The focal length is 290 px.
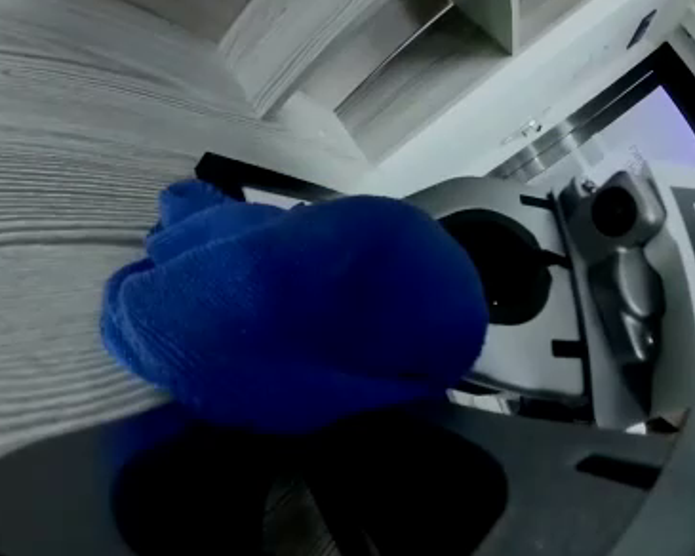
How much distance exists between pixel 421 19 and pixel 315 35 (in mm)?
294

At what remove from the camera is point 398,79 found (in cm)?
40.0

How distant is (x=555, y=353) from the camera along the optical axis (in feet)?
0.307

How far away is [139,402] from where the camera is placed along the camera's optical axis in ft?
0.232

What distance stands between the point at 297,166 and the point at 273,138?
0.111 feet

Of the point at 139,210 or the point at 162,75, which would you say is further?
the point at 162,75

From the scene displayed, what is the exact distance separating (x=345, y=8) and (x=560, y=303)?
242 millimetres

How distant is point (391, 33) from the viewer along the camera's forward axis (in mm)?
349

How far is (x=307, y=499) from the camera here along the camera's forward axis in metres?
0.108

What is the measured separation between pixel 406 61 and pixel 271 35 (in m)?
0.277

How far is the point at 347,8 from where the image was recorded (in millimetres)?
170

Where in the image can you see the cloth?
[297,307]

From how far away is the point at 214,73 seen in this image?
0.657 feet

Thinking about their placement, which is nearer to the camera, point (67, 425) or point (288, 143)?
point (67, 425)

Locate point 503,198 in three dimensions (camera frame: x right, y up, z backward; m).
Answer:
(0.069, 0.033, -0.117)

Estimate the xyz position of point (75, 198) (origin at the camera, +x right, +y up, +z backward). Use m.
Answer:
(-0.100, 0.028, -0.076)

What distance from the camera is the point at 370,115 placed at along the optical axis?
43.2 centimetres

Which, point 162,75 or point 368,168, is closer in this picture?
point 162,75
